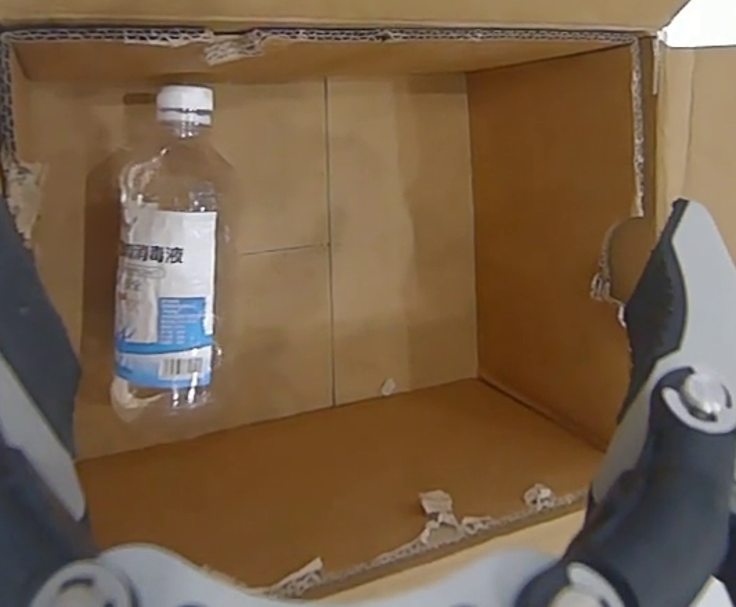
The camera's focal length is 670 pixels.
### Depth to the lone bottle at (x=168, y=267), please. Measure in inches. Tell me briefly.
13in, roughly.

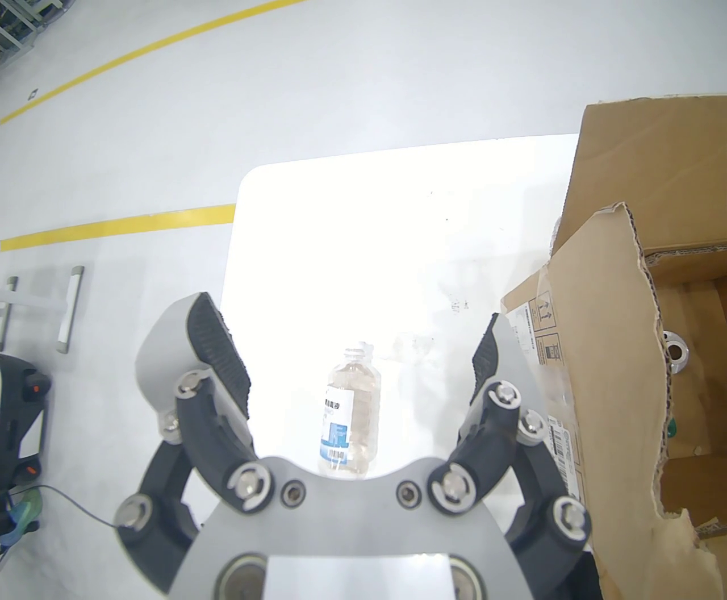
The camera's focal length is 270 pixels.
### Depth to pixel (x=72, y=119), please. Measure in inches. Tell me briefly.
70in, roughly.

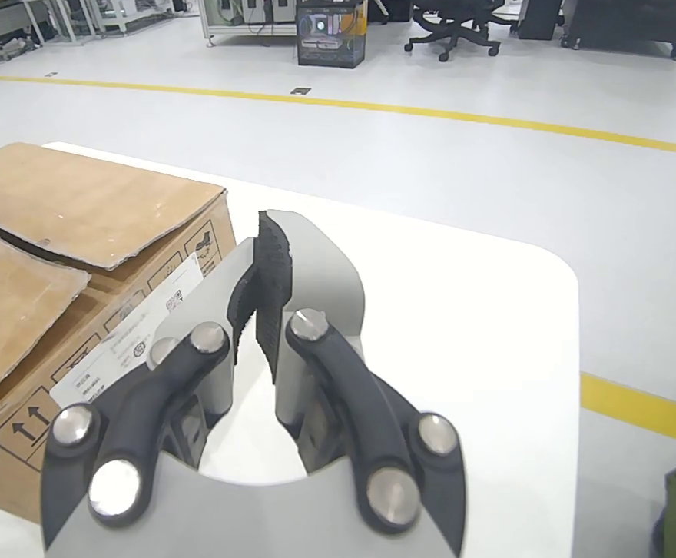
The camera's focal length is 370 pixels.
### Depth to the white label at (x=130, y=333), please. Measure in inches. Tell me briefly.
9in, roughly.

